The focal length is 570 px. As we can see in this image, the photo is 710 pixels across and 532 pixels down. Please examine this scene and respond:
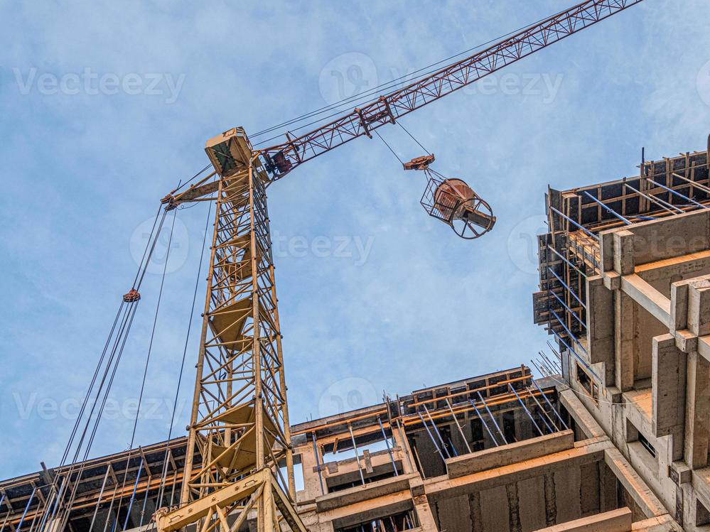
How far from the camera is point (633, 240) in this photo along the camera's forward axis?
17066 mm

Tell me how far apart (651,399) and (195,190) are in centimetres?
2326

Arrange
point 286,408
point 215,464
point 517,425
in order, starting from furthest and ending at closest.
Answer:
1. point 517,425
2. point 286,408
3. point 215,464

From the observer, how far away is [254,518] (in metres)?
19.8

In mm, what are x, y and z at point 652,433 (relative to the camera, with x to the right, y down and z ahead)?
(8925, 5033, 16361)

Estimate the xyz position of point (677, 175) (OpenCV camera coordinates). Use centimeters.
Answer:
(1393, -392, 2351)

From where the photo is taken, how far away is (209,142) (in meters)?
28.0

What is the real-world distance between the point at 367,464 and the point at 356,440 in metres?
2.83

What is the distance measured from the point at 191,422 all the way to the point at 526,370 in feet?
52.7

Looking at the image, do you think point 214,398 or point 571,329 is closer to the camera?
point 214,398

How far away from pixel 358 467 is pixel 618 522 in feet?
32.0

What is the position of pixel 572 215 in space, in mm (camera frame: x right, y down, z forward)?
(9025, -2088, 22903)

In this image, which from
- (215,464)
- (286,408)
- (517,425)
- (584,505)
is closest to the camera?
(215,464)

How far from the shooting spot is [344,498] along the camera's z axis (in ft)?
66.8

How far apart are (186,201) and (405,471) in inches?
709

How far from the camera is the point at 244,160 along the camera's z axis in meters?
28.3

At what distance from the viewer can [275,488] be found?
1314cm

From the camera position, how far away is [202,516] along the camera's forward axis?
43.4ft

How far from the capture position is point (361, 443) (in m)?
25.1

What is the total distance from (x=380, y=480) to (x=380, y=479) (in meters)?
1.25

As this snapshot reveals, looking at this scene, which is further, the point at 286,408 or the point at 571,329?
the point at 571,329

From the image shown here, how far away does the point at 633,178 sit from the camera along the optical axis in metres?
24.2

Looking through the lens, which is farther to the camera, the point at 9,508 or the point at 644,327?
the point at 9,508
